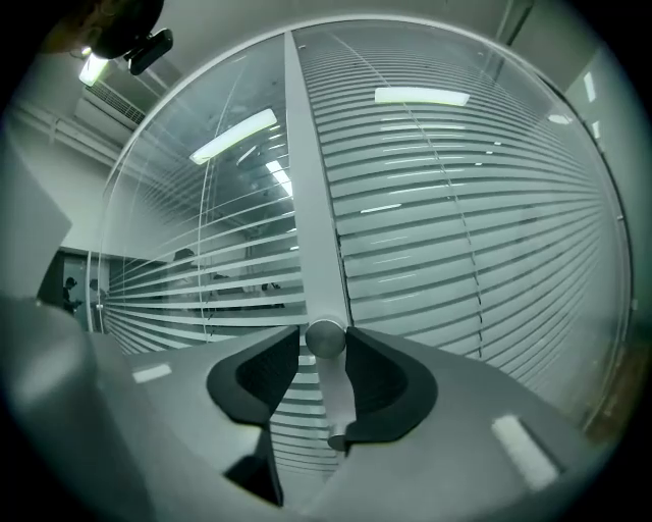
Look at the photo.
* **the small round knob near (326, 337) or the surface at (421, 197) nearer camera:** The small round knob near (326, 337).
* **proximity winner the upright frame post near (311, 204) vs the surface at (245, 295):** The upright frame post near (311, 204).
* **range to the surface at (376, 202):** 159 millimetres.
